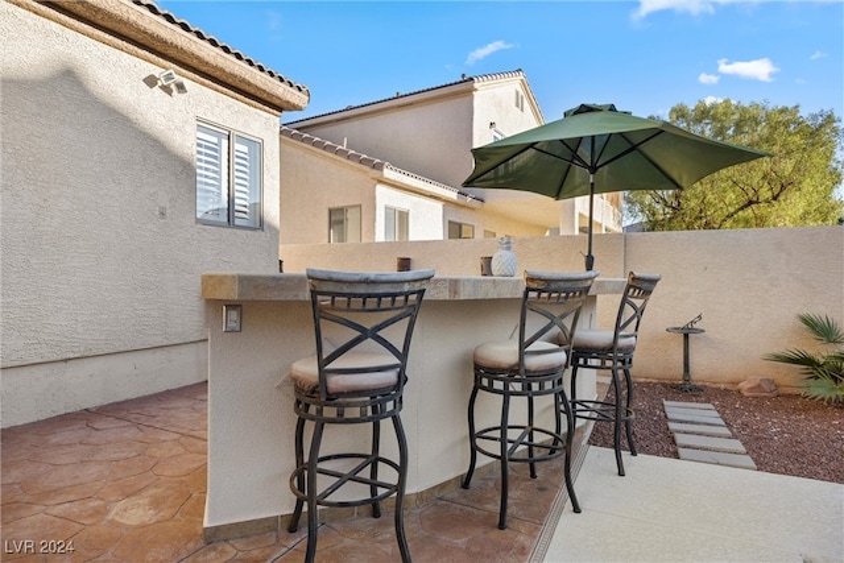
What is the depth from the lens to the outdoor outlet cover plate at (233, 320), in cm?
209.8
